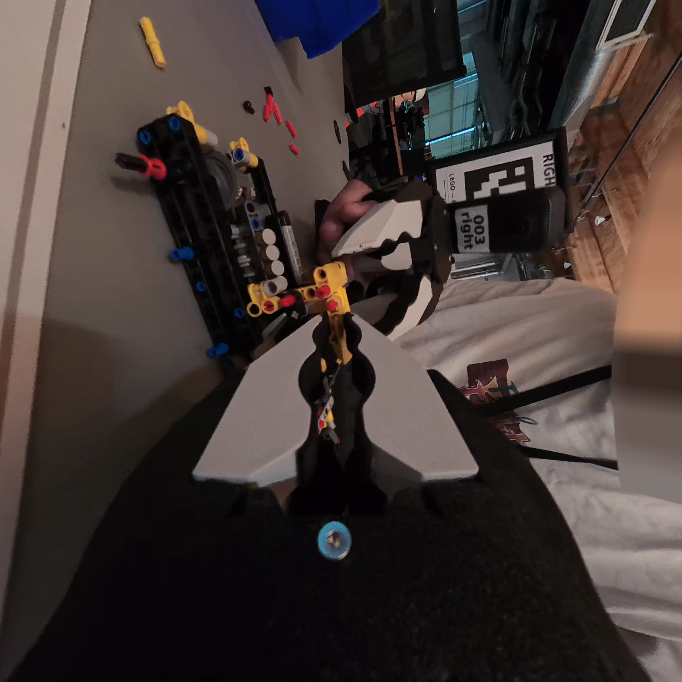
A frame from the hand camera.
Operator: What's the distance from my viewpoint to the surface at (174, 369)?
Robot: approximately 129 millimeters
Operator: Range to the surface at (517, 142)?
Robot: approximately 690 millimeters
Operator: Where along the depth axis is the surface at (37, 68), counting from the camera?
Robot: approximately 92 millimeters
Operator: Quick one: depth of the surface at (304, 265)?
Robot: approximately 284 millimeters
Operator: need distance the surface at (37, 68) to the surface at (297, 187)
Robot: approximately 211 millimeters
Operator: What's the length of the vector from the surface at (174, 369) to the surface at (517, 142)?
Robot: approximately 898 millimeters
